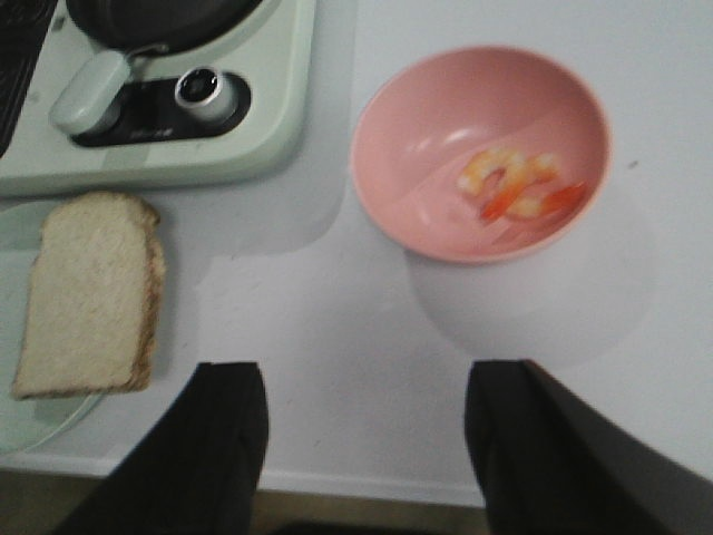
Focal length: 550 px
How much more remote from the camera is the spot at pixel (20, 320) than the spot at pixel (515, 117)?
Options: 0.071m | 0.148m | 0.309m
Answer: 0.071m
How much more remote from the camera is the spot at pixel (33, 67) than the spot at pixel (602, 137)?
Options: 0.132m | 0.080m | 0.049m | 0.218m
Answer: 0.132m
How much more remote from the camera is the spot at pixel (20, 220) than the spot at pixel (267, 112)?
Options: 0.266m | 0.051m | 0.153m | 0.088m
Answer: 0.088m
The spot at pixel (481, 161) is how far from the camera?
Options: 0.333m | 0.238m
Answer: 0.333m
